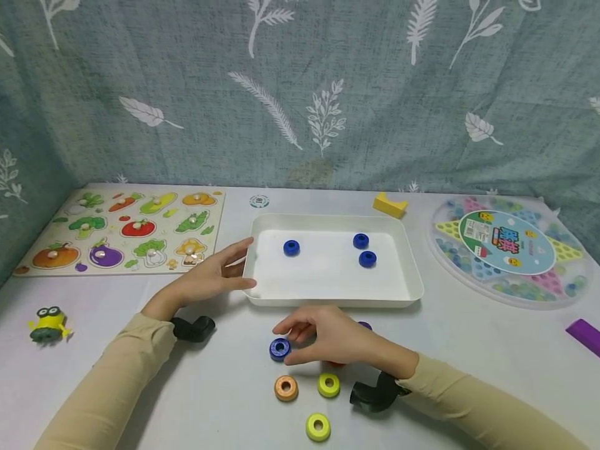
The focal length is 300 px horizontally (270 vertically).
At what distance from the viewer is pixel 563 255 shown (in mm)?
526

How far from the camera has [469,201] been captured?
0.628 metres

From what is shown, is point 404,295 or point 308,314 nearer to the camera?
point 308,314

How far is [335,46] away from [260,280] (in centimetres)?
43.4

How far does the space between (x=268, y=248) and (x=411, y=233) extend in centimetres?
27.0

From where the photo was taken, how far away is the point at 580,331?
0.436m

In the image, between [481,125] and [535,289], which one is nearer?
[535,289]

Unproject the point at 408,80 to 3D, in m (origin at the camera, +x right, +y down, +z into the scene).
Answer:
(0.187, -0.275, 0.516)

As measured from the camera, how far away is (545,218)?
1.980 ft

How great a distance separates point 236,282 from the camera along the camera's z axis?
0.416 m

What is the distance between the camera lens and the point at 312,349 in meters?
0.348

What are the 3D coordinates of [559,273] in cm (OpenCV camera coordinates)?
(44.0, 9.1, 50.0)

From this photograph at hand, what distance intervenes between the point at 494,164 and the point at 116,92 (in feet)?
2.413

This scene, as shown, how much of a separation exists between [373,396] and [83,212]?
589 millimetres

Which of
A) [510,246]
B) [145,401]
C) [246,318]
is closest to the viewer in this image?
[145,401]

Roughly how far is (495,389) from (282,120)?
1.759ft

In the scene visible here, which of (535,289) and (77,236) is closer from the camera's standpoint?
(535,289)

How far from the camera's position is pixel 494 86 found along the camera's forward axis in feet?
1.714

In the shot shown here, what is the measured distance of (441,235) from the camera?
1.826 feet

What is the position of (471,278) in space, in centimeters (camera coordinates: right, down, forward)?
(28.5, 9.8, 49.5)

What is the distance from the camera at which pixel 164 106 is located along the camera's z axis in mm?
549

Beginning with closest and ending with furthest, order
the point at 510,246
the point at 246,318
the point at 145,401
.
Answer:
the point at 145,401 < the point at 246,318 < the point at 510,246

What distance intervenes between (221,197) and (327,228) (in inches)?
9.13
